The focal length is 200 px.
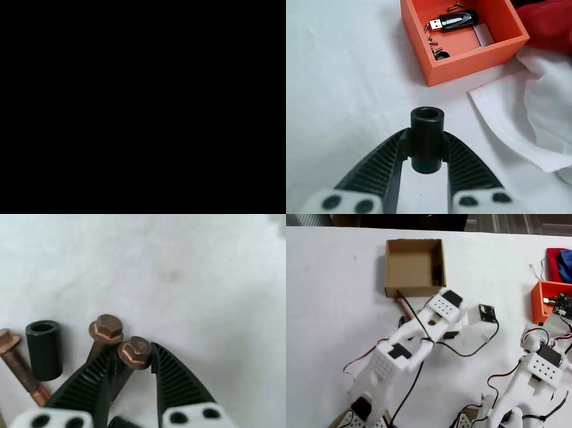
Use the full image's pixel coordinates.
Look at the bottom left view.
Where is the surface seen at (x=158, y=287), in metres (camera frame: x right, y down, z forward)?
(0.009, -0.022, 0.131)

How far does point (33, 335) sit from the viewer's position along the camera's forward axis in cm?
12.2

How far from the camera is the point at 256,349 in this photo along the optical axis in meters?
0.145

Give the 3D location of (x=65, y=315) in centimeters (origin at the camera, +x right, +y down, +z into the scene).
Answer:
(-5.4, -0.4, 14.2)

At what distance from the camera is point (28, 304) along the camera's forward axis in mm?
140

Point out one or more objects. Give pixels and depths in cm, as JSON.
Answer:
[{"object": "black loose sleeve", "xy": [43, 350], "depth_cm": 12.8}, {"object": "copper bolt", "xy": [134, 355], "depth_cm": 11.7}]

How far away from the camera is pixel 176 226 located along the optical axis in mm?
117

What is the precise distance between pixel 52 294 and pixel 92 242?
1.75 inches

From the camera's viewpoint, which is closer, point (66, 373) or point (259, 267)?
point (259, 267)

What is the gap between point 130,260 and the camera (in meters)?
0.126

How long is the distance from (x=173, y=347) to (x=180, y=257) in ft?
0.208

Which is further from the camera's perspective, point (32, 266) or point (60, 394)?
point (32, 266)

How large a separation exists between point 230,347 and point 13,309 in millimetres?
157

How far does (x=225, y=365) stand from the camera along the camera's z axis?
15.1cm

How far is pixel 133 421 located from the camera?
176mm

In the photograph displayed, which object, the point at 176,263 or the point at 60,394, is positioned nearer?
the point at 60,394

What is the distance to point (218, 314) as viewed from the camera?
136 mm

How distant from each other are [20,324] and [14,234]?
62mm
